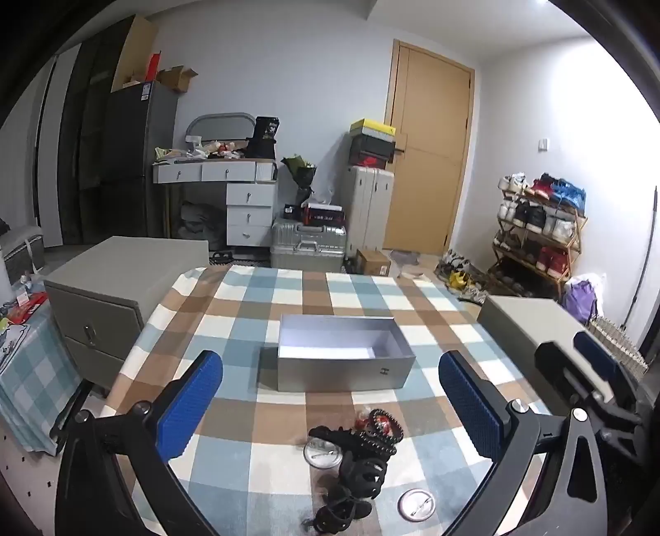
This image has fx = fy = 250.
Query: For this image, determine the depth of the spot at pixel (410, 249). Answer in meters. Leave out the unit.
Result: 2.439
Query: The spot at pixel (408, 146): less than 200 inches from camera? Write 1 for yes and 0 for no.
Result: 1
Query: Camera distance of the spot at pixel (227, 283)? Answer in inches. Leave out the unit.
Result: 21.7
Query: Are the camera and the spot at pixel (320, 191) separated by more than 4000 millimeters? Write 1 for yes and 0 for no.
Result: 0
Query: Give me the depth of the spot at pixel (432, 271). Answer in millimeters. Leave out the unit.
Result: 2017
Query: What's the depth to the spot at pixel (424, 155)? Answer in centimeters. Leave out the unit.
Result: 202.4
